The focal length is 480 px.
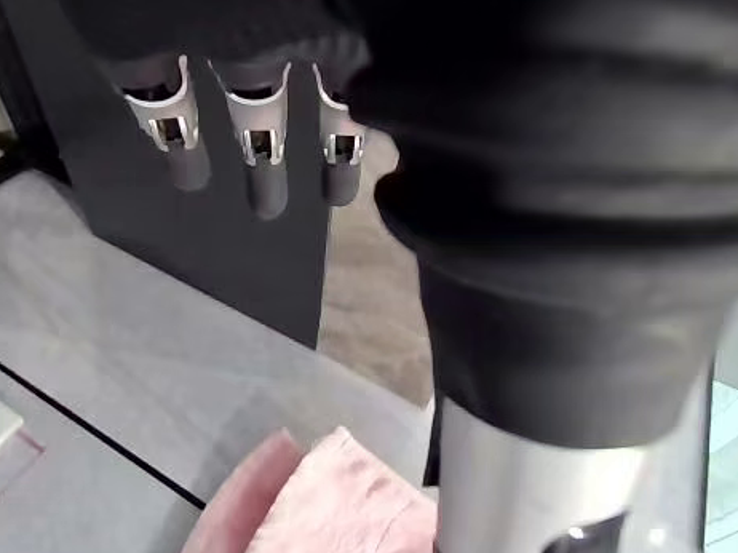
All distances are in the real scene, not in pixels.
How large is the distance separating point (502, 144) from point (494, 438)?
0.046 metres

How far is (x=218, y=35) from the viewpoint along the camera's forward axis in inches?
2.69

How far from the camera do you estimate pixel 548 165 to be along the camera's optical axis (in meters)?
0.047

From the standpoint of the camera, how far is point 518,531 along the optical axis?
81 millimetres

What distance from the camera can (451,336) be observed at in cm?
6.7

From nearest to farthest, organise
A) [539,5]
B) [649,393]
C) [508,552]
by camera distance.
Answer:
[539,5], [649,393], [508,552]

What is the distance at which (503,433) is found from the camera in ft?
0.239

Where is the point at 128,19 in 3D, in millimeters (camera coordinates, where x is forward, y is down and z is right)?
(68, -38, -36)

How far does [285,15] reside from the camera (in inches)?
2.41

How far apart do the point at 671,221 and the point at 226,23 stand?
0.198 ft

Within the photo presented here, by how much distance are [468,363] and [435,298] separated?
0.010 m

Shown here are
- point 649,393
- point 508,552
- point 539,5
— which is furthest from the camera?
point 508,552

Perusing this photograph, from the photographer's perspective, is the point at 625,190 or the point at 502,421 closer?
the point at 625,190

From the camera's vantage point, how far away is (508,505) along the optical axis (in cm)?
7.9

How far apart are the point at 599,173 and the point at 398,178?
24mm

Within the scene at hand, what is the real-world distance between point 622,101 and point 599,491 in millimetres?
56

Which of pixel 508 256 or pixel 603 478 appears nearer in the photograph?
pixel 508 256

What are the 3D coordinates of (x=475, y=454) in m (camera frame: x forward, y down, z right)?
(0.079, 0.028, 0.016)

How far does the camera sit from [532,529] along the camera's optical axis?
3.16 inches

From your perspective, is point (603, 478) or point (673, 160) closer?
point (673, 160)

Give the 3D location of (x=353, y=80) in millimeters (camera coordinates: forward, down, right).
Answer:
(60, -25, -2)

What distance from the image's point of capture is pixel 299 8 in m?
0.060
